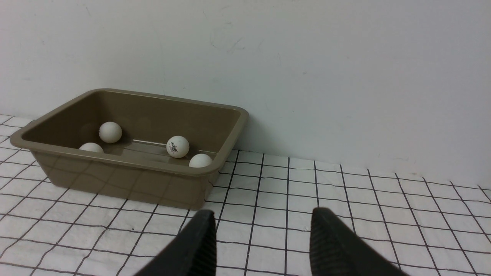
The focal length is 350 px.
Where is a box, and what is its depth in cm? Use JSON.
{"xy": [127, 163], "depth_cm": 45.9}
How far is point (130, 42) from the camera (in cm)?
62.2
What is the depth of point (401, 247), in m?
0.48
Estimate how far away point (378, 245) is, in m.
0.48
